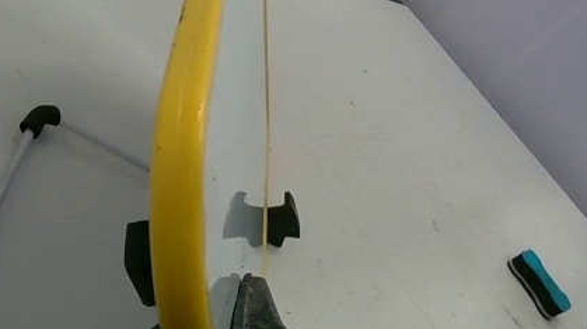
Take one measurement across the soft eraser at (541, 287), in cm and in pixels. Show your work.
Physical span: about 6.8 cm
Endpoints: (518, 255), (559, 312)
Span in the image = sqrt((559 - 518)^2 + (312 - 255)^2) = 70 px
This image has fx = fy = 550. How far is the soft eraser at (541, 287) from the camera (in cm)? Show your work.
Distance from the camera = focal length * physical span / span in the image = 550 * 6.8 / 70 = 53.4 cm
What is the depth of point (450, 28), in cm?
100.5
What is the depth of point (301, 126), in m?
0.47
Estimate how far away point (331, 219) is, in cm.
42.1
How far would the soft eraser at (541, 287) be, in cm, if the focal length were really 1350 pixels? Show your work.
Distance from the camera = focal length * physical span / span in the image = 1350 * 6.8 / 70 = 131.1 cm
